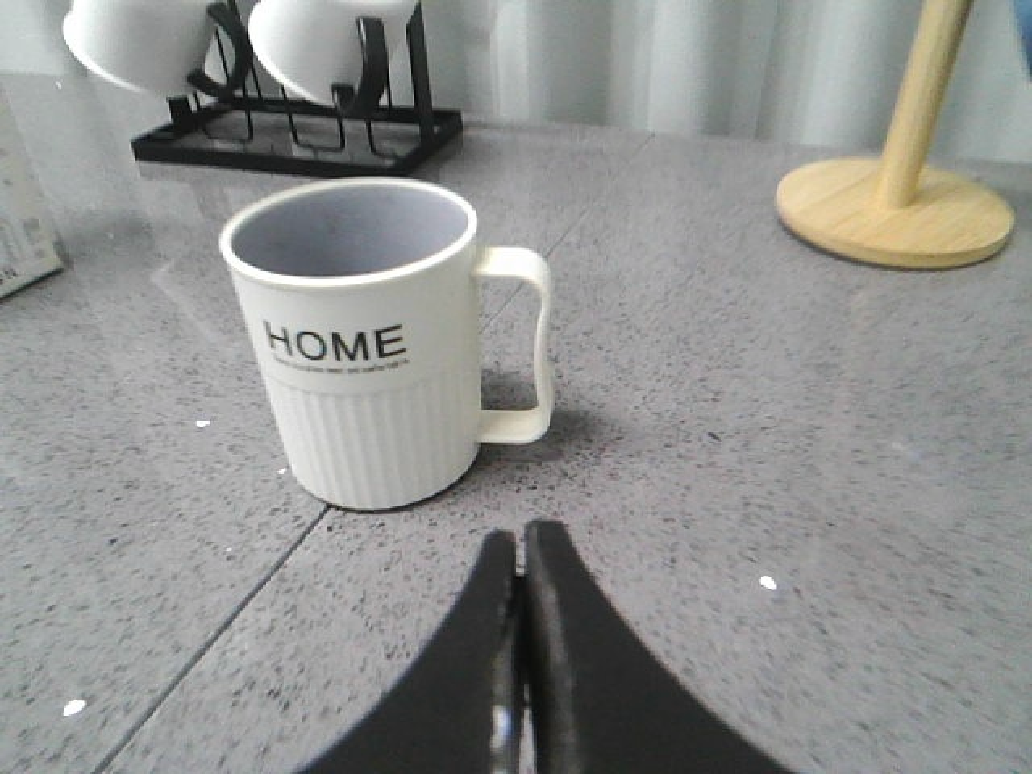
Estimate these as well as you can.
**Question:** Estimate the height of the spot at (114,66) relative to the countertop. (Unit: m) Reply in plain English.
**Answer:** Relative to the countertop, the height of the spot at (114,66) is 0.07 m.

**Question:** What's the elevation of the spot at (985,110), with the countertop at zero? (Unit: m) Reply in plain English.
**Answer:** Relative to the countertop, the height of the spot at (985,110) is 0.02 m.

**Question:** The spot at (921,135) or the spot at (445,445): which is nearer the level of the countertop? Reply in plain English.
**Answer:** Of the spot at (921,135) and the spot at (445,445), the spot at (445,445) is lower.

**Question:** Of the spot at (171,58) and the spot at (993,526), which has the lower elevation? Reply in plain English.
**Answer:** The one that's lower is the spot at (993,526).

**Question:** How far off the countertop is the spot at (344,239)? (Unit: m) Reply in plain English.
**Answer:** The spot at (344,239) is 0.08 m above the countertop.

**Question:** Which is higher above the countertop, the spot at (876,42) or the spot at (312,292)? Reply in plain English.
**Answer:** Of the spot at (876,42) and the spot at (312,292), the spot at (312,292) is higher.

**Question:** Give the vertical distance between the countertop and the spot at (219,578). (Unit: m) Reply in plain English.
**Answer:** Measured up from the countertop, the spot at (219,578) is at 0.00 m.

